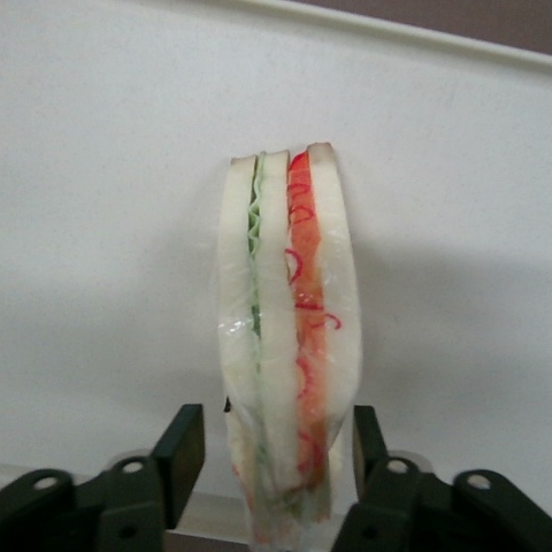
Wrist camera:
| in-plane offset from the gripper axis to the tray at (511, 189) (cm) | right by 10.4 / up by 8.7 |
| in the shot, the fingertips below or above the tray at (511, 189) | below |
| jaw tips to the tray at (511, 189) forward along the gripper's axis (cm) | 5.7 |
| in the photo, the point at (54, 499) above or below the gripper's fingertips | below |
